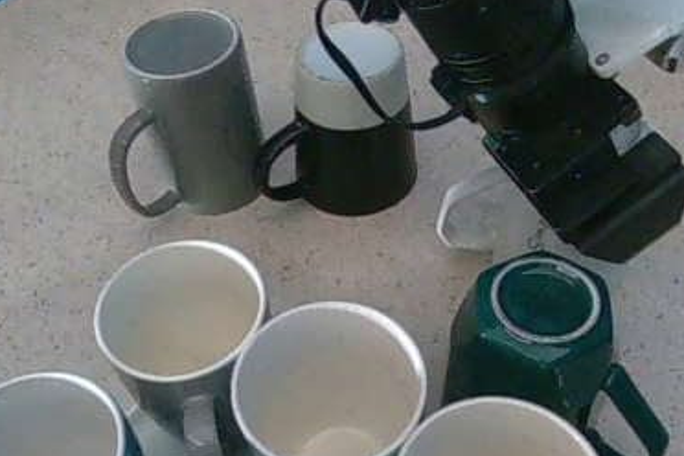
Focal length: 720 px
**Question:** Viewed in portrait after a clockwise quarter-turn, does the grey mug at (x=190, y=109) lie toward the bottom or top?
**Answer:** top

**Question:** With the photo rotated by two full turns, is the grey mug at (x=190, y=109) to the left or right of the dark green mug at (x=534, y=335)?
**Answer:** left

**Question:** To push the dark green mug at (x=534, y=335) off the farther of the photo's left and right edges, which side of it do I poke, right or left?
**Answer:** right

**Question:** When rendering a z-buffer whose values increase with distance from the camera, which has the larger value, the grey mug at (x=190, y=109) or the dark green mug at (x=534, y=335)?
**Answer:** the grey mug

